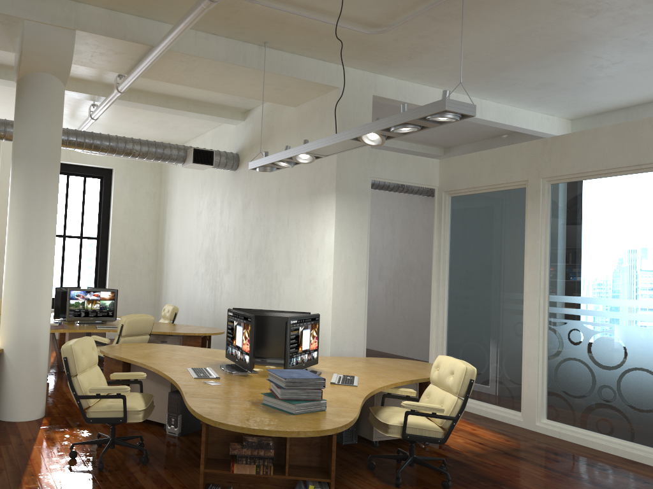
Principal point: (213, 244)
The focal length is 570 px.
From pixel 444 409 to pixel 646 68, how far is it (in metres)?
5.57

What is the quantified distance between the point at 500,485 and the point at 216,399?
2595mm

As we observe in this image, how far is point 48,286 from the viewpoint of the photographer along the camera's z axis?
6135 millimetres

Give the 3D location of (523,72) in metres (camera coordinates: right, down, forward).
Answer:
(4.02, -2.24, 7.33)

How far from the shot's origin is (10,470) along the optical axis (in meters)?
4.51

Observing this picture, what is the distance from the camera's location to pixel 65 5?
5.92 m

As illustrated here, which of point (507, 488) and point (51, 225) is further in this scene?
point (51, 225)

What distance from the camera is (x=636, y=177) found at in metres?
5.79

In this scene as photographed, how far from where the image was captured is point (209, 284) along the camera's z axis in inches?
422

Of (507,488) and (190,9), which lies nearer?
(507,488)

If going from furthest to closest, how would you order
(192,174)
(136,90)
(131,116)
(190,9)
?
1. (192,174)
2. (131,116)
3. (136,90)
4. (190,9)

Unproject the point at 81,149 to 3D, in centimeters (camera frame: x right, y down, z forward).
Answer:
(-207, -148, 886)

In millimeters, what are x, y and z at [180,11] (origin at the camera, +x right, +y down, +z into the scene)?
(-351, -2509, 6071)

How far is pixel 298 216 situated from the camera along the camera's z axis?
8080mm

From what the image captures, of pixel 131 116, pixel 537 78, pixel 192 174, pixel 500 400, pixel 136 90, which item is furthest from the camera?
pixel 192 174

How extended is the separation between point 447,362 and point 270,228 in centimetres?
425

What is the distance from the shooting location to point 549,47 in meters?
6.54

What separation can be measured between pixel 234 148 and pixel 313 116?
244cm

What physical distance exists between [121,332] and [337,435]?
3.21 metres

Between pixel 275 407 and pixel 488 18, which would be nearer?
pixel 275 407

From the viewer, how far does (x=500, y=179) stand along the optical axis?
23.4 ft

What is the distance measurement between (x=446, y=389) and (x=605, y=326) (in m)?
2.51

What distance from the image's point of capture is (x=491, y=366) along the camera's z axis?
7.18m
